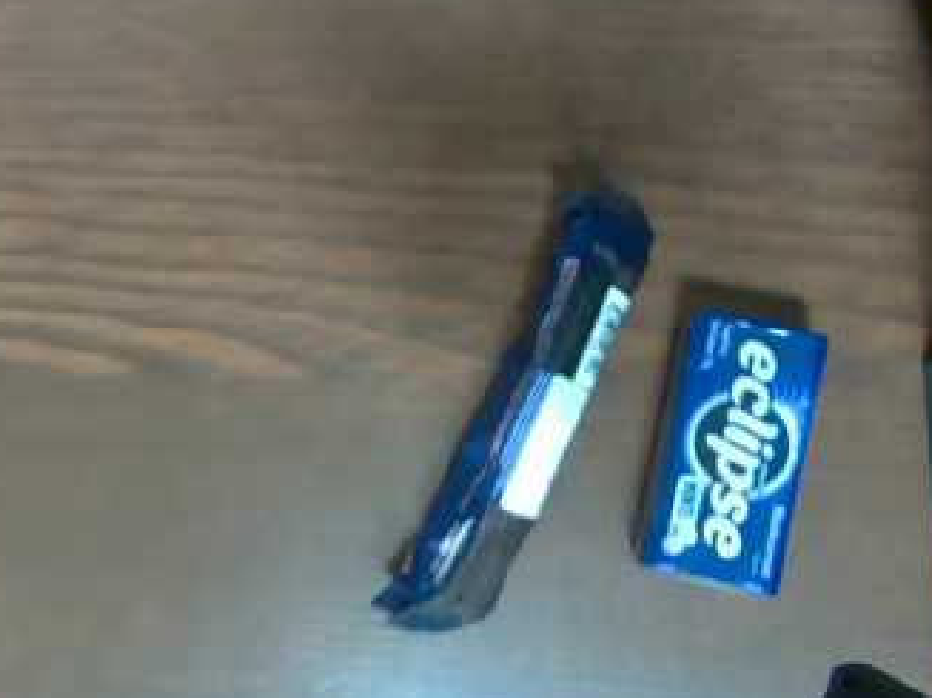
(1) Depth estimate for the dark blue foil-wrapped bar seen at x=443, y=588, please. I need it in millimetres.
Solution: 269 mm
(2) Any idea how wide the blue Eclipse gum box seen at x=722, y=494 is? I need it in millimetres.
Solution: 40 mm
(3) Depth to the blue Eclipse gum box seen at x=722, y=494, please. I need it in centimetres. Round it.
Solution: 26 cm
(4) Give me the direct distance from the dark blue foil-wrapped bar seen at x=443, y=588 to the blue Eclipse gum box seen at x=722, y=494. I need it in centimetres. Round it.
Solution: 8 cm
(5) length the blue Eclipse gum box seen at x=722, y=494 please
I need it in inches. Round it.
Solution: 3 in
